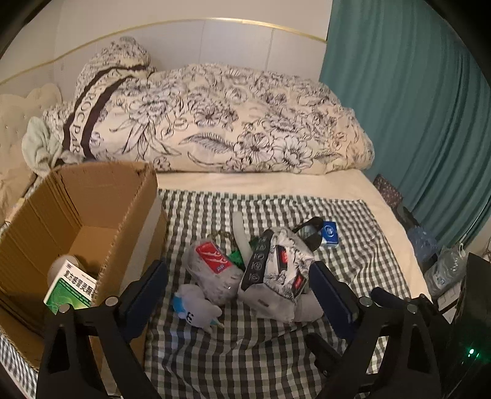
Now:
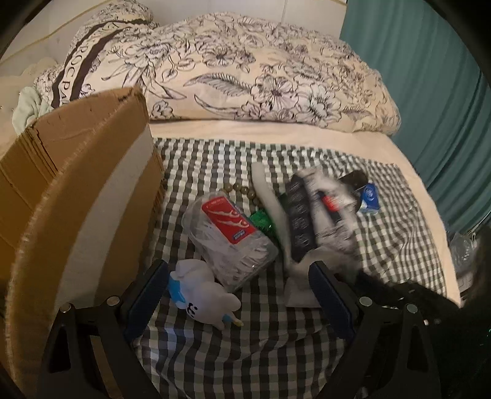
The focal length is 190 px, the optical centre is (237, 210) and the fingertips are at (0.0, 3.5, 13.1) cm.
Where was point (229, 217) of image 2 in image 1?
[214, 256]
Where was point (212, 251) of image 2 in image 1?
[203, 278]
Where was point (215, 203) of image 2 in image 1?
[205, 246]
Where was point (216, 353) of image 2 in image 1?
[206, 347]
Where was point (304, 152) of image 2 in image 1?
[276, 200]
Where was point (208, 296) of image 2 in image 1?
[201, 307]
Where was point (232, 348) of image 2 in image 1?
[217, 344]
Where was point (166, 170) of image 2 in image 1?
[167, 218]
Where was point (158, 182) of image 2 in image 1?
[164, 230]
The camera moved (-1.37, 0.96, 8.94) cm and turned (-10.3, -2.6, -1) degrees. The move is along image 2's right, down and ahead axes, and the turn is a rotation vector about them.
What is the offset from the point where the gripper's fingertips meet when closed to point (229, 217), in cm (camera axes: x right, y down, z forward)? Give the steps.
In image 1: (214, 256)
Lens distortion: small
Without the rotation = (214, 256) rotated by (10.3, 2.6, 1) degrees = (223, 221)
Parallax in x = 223 − 229 = -6 px, too small to triangulate
Estimated depth ≈ 17.1 cm
Right of the camera = (x − centre x) × depth ÷ focal length = (229 − 237) × 17.1 ÷ 190 = -0.7 cm
Down from the camera = (y − centre y) × depth ÷ focal length = (217 − 210) × 17.1 ÷ 190 = 0.6 cm
From the fingertips = (right, down, depth) − fingertips = (-0.7, 0.6, 17.1) − (0.0, 3.5, 13.1) = (-0.7, -2.9, 4.0) cm
Would the fingertips close on that exact spot? no
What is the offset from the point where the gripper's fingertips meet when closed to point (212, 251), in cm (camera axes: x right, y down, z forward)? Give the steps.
In image 1: (203, 278)
Lens distortion: too large to triangulate
Estimated depth ≈ 16.5 cm
Right of the camera = (x − centre x) × depth ÷ focal length = (212 − 237) × 16.5 ÷ 190 = -2.2 cm
Down from the camera = (y − centre y) × depth ÷ focal length = (251 − 210) × 16.5 ÷ 190 = 3.6 cm
From the fingertips = (right, down, depth) − fingertips = (-2.2, 3.6, 16.5) − (0.0, 3.5, 13.1) = (-2.2, 0.1, 3.4) cm
Would the fingertips close on that exact spot? no
